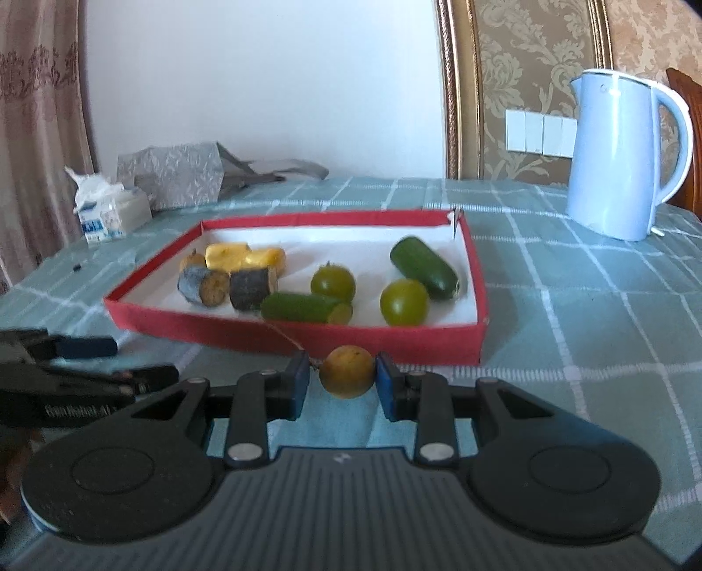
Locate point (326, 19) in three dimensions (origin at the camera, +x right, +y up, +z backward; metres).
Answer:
(-0.034, 0.633, -0.614)

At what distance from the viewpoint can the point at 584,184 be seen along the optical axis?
1.171 feet

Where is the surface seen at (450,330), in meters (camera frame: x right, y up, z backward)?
(0.063, -0.030, -0.178)

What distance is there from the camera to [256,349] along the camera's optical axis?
21.6 cm

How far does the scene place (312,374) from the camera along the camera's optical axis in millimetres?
203

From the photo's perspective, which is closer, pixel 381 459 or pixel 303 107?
pixel 381 459

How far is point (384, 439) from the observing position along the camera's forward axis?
0.157 meters

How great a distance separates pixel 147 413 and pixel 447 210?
328mm

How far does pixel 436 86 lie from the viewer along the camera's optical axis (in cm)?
64.5

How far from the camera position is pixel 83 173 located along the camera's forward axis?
37.00 inches

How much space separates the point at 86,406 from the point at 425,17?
86.6 centimetres

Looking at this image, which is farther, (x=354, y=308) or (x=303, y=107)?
(x=303, y=107)

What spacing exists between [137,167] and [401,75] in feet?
2.061

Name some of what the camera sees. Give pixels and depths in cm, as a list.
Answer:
- round yellow-brown fruit (347, 371): 12.4 cm

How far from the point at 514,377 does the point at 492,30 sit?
0.676m

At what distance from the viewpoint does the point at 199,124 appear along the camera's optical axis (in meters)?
0.829

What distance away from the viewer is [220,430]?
0.155 metres

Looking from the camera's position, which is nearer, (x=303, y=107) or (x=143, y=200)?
(x=143, y=200)
